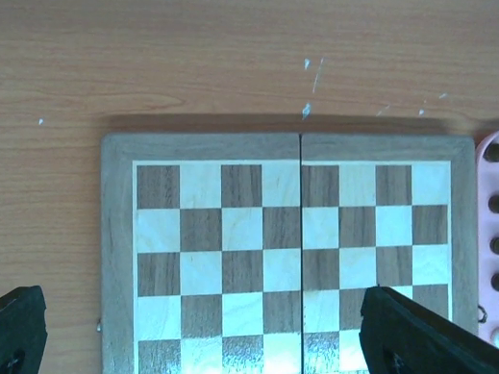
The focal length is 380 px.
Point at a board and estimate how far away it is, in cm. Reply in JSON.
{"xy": [261, 236], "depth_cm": 27.1}
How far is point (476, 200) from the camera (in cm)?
29.2
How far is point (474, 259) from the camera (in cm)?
29.1
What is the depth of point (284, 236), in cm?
27.3
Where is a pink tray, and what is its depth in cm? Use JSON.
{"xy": [494, 176], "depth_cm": 31.6}
